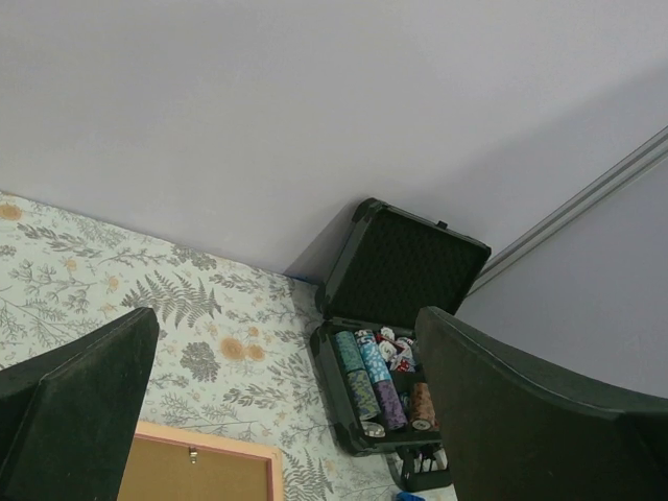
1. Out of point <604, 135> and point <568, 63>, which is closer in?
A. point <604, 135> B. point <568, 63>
B
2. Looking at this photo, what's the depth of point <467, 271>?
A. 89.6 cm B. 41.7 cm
A
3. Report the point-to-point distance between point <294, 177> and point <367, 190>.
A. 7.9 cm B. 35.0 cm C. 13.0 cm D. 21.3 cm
C
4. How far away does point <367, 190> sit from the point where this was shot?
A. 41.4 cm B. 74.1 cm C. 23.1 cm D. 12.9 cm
B
